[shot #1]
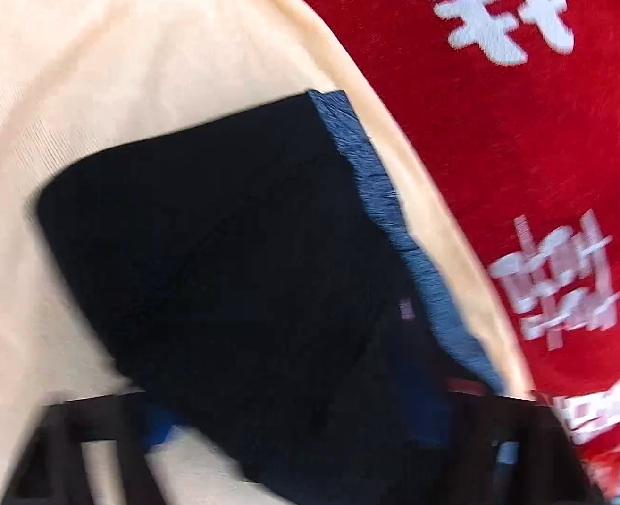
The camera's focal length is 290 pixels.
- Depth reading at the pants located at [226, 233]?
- approximately 12.7 centimetres
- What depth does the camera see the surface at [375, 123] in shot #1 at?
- approximately 21.7 centimetres
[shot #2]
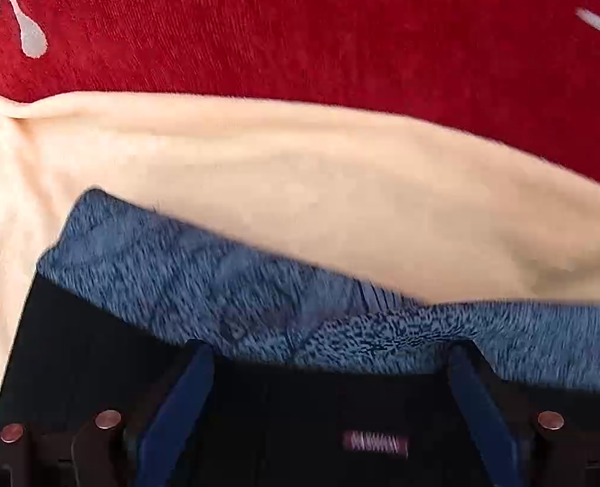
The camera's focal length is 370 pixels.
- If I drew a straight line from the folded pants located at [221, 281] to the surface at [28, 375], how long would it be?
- approximately 10.4 centimetres
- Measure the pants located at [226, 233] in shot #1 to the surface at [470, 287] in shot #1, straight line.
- approximately 24.0 centimetres
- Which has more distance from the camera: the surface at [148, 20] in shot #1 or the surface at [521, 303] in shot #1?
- the surface at [521, 303] in shot #1
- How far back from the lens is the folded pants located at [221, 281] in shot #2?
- approximately 11.8 centimetres
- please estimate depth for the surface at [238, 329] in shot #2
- approximately 11.5 centimetres
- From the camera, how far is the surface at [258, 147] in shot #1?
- approximately 14.4 centimetres
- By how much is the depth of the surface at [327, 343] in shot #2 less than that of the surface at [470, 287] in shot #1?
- 14.7 centimetres
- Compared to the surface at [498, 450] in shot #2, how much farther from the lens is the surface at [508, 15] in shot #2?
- approximately 3.3 centimetres
